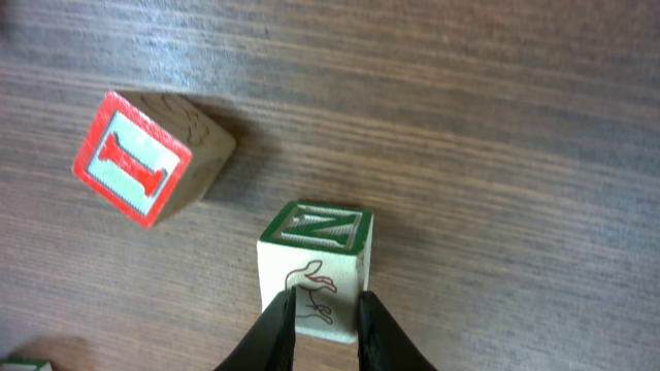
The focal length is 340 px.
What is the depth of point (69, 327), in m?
0.154
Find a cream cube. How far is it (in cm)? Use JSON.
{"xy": [315, 241], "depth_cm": 9.4}
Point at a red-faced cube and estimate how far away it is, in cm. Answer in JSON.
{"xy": [157, 148], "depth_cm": 9.1}
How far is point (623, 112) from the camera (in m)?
0.098
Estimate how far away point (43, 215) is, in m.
0.141
